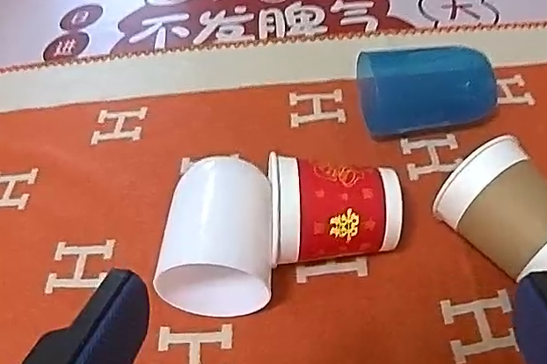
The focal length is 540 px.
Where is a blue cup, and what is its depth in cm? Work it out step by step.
Location: (426, 89)
Edges: (422, 46), (433, 132)
Apparent span = sqrt((433 - 422)^2 + (132 - 46)^2) = 87 px
Physical span ≈ 6.8 cm
Depth = focal length * physical span / apparent span = 540 * 6.8 / 87 = 42.2 cm
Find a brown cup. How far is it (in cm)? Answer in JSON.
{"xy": [510, 221], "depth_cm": 30.4}
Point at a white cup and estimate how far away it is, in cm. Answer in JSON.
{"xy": [215, 236], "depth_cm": 29.2}
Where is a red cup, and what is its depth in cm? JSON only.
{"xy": [339, 221], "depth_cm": 30.9}
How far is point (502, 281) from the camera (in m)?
0.328
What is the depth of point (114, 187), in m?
0.392
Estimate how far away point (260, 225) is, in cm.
30.5
